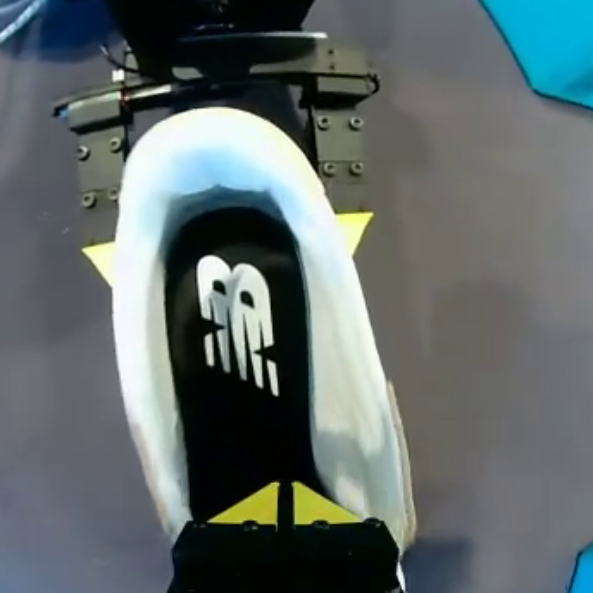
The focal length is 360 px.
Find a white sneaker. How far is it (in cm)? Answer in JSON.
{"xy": [250, 368], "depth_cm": 15.0}
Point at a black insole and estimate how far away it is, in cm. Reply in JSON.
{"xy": [235, 290], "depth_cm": 14.2}
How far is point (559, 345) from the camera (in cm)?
20.1
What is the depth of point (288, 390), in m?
0.15
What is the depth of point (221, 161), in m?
0.08
